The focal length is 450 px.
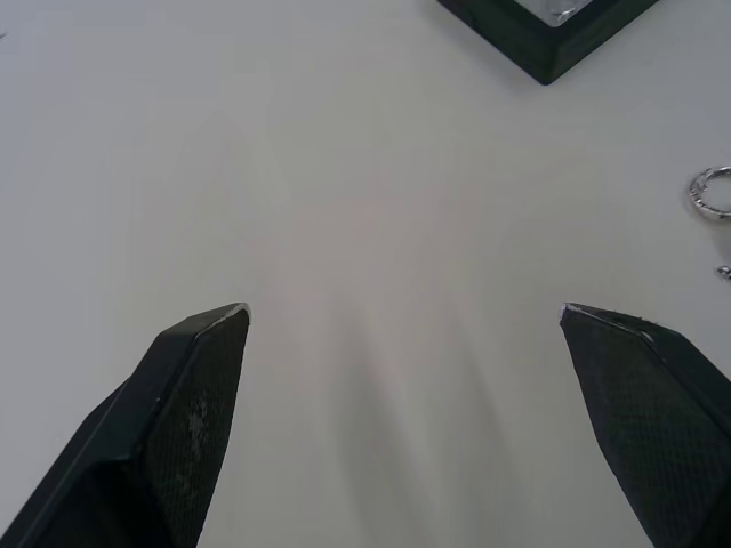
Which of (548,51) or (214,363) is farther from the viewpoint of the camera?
(548,51)

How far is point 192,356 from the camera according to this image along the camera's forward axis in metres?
0.069

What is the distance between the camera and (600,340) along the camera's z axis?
0.275 feet

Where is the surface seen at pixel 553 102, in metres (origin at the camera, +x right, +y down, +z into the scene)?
(0.070, -0.064, 0.167)

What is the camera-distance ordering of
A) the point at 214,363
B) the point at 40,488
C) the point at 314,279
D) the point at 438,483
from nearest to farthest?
the point at 40,488
the point at 214,363
the point at 438,483
the point at 314,279

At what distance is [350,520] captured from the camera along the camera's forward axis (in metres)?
0.137

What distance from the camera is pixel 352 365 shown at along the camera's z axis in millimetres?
154

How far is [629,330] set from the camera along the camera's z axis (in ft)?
0.246

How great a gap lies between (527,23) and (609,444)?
0.471 feet

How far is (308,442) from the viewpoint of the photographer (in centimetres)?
14.7

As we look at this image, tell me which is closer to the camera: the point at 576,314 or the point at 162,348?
the point at 162,348

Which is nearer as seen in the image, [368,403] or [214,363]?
[214,363]

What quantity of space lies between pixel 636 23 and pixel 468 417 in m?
0.158

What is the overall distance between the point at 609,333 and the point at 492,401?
64 millimetres

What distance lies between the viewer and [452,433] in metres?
0.139

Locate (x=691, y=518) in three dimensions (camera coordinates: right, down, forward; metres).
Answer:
(0.044, 0.033, 0.061)

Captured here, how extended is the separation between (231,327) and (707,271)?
14.0cm

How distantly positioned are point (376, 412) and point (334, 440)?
1.6 cm

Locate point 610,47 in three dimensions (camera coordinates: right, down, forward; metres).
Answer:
(0.093, -0.085, 0.168)

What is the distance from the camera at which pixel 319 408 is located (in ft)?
0.494

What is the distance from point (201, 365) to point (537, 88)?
159 millimetres

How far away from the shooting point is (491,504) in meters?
0.127

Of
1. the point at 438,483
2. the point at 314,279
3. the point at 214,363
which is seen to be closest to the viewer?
the point at 214,363
